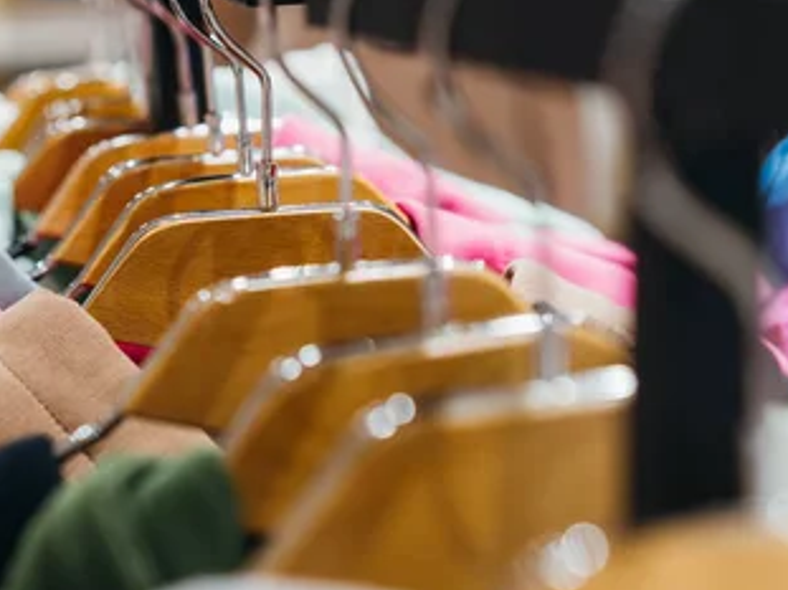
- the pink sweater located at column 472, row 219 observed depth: 1.32 m
